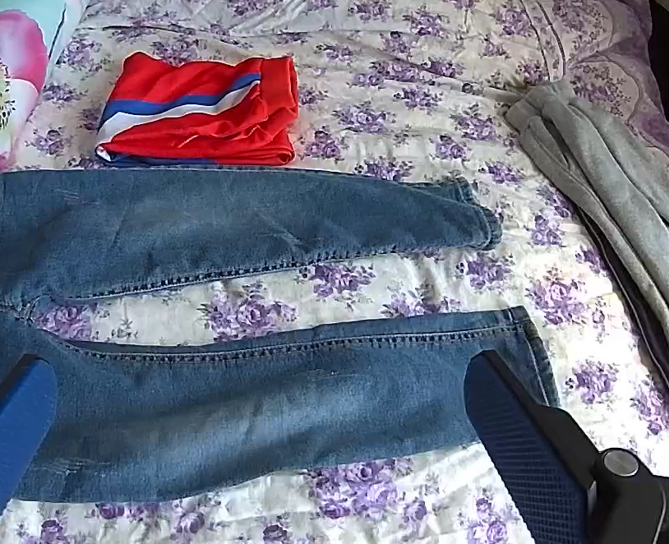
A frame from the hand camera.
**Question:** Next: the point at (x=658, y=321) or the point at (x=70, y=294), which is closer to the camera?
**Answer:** point at (x=70, y=294)

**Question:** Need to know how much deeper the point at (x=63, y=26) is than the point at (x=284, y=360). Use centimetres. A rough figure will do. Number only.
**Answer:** 15

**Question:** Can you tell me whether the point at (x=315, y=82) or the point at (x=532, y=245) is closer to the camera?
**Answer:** point at (x=532, y=245)

